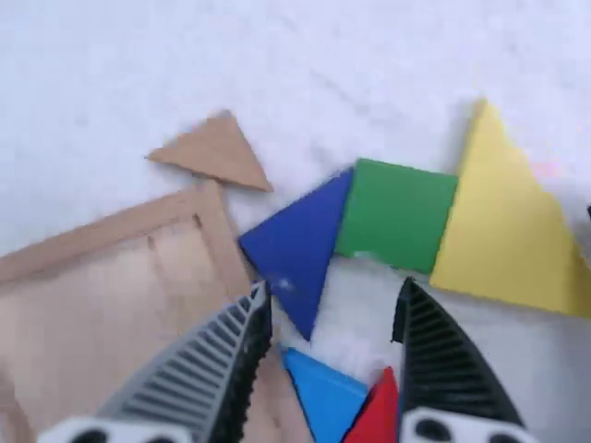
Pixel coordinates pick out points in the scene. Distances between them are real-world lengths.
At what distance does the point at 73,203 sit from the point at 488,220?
0.565ft

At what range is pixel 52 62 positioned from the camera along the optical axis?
0.183 meters

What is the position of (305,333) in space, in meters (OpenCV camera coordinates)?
(0.004, 0.045, 0.168)

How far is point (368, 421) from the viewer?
0.540ft

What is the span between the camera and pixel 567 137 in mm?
153

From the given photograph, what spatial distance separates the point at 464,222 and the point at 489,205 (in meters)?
0.011

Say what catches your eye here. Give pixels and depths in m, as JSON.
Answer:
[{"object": "wooden tray", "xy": [102, 278], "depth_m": 0.183}, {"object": "wooden triangle", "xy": [214, 153], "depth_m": 0.172}, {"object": "green square", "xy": [397, 213], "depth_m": 0.163}, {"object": "large yellow triangle", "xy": [502, 231], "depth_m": 0.157}, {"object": "dark blue triangle", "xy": [301, 242], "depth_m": 0.168}]

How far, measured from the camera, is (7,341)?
189 millimetres

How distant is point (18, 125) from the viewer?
185 mm

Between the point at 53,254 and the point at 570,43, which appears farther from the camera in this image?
the point at 53,254

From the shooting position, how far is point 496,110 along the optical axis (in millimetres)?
156

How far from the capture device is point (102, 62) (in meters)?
0.180

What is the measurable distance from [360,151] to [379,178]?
13mm

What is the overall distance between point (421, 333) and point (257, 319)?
0.043 meters

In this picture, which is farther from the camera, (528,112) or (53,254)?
(53,254)

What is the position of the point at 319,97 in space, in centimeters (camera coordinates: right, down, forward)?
(0.9, -4.9, 16.6)

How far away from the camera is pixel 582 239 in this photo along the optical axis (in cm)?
15.3
